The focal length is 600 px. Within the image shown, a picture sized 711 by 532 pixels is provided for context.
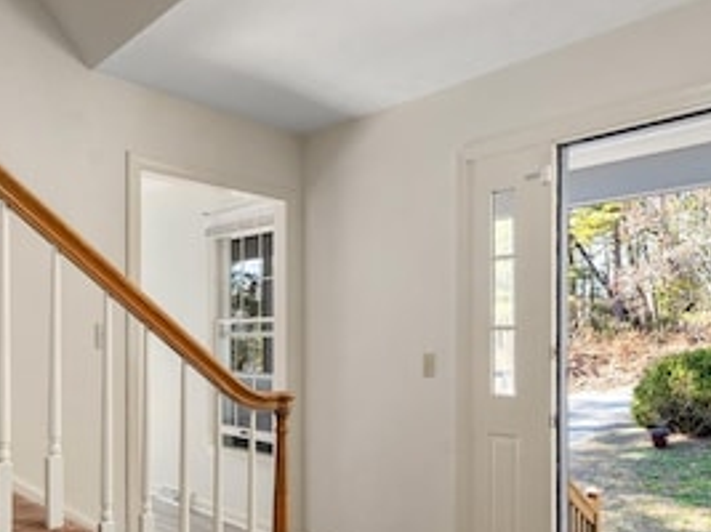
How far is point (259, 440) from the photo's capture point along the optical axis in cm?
409

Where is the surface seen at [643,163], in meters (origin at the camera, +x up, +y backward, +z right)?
(0.66, -4.20, 2.01)

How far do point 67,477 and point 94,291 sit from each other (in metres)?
0.85

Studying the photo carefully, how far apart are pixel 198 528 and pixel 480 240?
9.09 ft

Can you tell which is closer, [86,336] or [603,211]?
[86,336]

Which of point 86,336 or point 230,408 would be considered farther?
point 230,408

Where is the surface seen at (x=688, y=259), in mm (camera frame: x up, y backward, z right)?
(0, -6347, 3607)

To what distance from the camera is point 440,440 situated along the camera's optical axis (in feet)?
9.46

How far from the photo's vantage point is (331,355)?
11.6 ft

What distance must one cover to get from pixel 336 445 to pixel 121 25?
91.4 inches

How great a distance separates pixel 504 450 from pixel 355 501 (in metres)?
1.04

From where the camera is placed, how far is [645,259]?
6596 millimetres

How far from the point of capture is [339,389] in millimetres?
3441

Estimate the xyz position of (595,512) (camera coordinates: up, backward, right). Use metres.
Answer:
(-1.88, -4.18, 1.82)

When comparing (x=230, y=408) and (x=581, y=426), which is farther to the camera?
(x=581, y=426)

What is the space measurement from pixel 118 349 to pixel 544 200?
2110mm

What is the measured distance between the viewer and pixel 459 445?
2768 millimetres

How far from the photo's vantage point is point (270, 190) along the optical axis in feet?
11.9

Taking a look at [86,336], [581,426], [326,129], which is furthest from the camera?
[581,426]

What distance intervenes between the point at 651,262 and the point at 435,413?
15.4ft

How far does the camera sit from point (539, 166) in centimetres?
267

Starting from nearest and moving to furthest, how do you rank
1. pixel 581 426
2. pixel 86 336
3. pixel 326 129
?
1. pixel 86 336
2. pixel 326 129
3. pixel 581 426

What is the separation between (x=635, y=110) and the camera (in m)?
2.42
